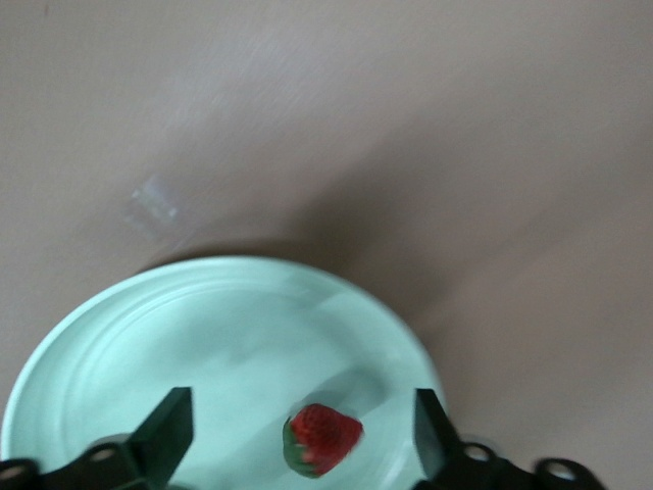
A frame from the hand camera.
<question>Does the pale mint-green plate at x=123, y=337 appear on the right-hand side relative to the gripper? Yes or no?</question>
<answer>no</answer>
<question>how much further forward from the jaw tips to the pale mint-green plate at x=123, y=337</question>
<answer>0.012 m</answer>
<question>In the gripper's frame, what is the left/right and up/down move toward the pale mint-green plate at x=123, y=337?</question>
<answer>0.081 m to the left, 0.022 m up</answer>
